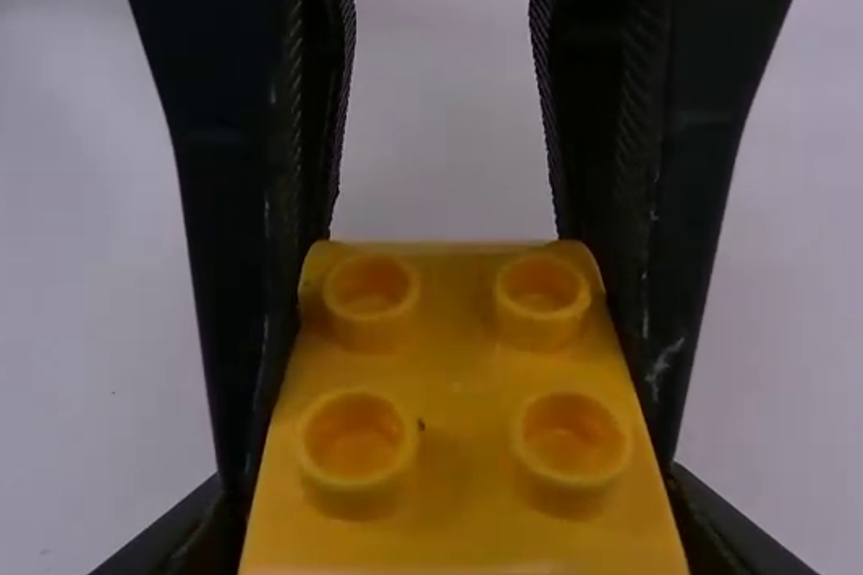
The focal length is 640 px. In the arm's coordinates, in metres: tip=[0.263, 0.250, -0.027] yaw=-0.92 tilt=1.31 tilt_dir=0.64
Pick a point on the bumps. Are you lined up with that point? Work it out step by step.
Bumps: at (355, 439)
Spot straight below the gripper: (453, 502)
Error right in the picture ≈ -0.010 m
Error up in the picture ≈ -0.016 m, ignoring height (the point only appears above the landing spot because of the viewpoint)
Picture right, in the arm's axes = (cos(yaw), sin(yaw)) = (cos(-0.92), sin(-0.92)) = (0.606, -0.796)
Picture up, in the arm's axes = (-sin(yaw), cos(yaw)) = (0.796, 0.606)
Move = error right × picture right + error up × picture up = -0.010 × (0.606, -0.796) + (-0.016) × (0.796, 0.606) = (-0.019, -0.002) m
Target = tip + move = (0.263, 0.250) + (-0.019, -0.002) = (0.244, 0.248) m
Length of the move = √((-0.019)² + (-0.002)²) = 0.019 m
Lined up (within 0.02 m)? 0.019 < 0.02, so yes
